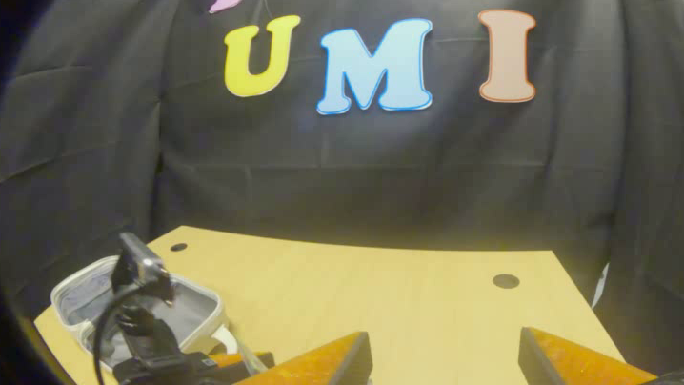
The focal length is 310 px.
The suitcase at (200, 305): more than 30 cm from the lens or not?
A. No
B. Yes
B
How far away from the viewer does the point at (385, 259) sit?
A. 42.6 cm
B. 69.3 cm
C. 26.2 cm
B
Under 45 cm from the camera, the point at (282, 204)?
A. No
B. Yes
A
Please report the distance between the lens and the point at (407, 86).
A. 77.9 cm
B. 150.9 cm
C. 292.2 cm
A
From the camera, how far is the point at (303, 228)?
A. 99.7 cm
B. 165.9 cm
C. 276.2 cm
A
